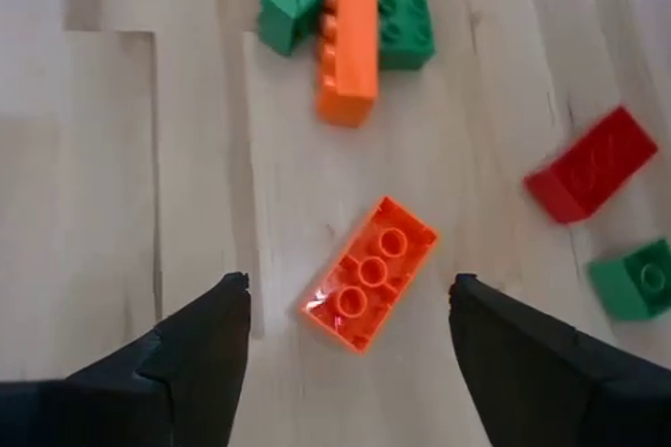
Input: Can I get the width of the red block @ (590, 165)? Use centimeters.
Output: Roughly 3.2 cm.
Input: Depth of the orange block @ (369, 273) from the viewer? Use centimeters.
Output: Roughly 19.3 cm.
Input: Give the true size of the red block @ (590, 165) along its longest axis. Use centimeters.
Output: Roughly 6.6 cm.
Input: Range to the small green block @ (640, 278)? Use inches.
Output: Roughly 8.3 in.
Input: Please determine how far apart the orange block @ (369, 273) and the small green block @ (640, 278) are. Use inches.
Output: Roughly 5.4 in.
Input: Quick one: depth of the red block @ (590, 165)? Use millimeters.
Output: Roughly 218 mm.
